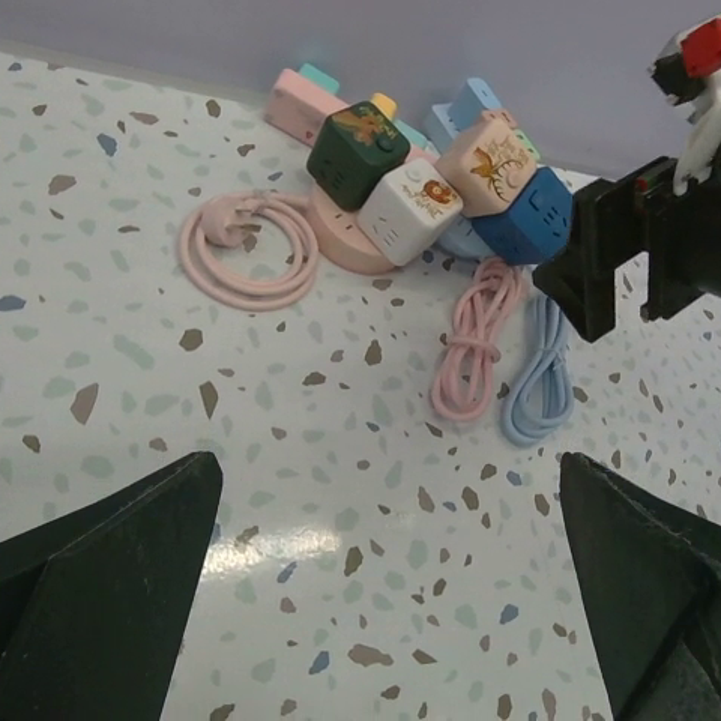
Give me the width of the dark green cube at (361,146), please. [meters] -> 0.075
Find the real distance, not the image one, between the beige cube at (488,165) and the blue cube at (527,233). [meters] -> 0.063
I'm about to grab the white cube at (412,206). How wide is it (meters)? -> 0.074
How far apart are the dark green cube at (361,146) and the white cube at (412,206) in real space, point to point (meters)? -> 0.060
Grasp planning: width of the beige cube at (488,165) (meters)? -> 0.065
